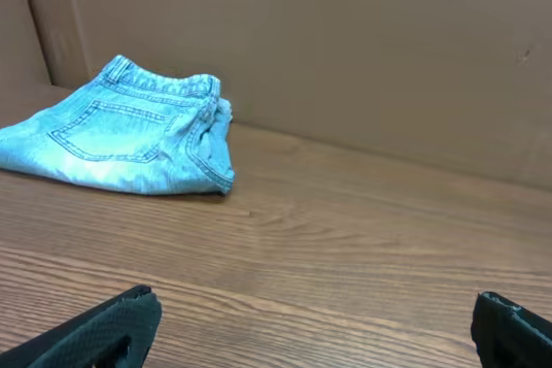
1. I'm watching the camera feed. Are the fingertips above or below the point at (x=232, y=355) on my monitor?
above
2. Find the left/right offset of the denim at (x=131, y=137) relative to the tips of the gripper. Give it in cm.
24.5 to the left
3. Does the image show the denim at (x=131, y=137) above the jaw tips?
yes
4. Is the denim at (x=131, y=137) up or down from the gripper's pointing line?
down
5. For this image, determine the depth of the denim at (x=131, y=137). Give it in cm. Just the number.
44.0
